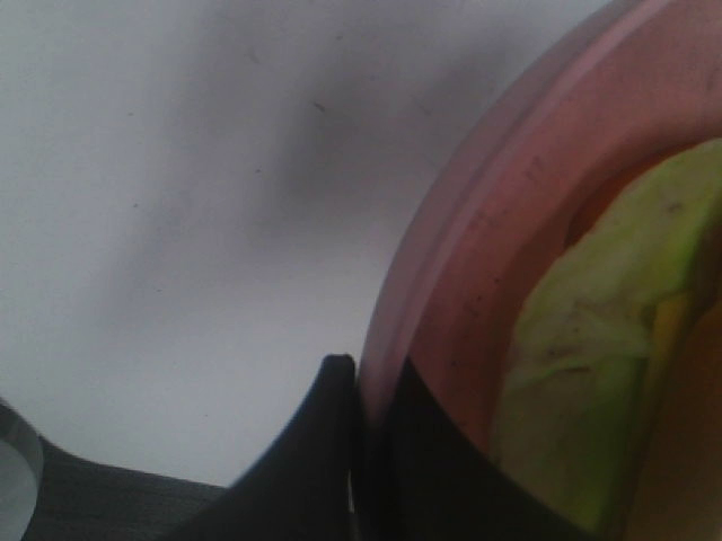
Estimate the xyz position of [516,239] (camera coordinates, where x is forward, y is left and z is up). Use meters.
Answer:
(0.125, -0.034, 0.002)

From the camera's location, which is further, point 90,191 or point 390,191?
point 390,191

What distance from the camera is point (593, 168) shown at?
125 millimetres

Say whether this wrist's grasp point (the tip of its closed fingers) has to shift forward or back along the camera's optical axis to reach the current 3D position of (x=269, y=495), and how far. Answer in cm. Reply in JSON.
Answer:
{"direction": "back", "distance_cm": 5.2}

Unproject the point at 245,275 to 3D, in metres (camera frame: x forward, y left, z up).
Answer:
(0.221, 0.045, -0.011)

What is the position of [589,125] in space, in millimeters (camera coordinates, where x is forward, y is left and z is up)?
(120, -48, 26)

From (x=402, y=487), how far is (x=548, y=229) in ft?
0.246

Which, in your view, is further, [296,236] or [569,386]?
[296,236]

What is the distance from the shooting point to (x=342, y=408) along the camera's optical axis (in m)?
0.092

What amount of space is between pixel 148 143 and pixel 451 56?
12.1 centimetres

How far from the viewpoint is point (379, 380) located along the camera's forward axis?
0.332ft

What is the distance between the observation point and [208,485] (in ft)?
0.793

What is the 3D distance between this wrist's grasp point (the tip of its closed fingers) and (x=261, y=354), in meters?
0.120

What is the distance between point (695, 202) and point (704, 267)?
0.014 m

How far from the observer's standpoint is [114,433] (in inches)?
8.68

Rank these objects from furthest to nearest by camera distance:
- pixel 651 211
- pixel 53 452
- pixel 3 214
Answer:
pixel 53 452, pixel 3 214, pixel 651 211

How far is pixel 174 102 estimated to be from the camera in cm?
19.3

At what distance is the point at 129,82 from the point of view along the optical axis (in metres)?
0.187

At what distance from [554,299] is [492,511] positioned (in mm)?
71

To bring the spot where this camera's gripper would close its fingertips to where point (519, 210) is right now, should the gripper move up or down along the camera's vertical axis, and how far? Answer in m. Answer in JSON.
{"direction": "up", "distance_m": 0.040}

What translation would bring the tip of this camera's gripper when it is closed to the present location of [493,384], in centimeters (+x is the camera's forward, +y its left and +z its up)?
(1.3, -3.1, -0.1)

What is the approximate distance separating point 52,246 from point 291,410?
0.116 m

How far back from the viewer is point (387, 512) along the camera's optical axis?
89 millimetres

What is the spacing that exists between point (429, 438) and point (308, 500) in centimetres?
2.3

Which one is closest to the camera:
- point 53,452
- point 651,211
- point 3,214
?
point 651,211

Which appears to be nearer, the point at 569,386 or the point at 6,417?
the point at 569,386

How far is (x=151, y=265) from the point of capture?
20.7cm
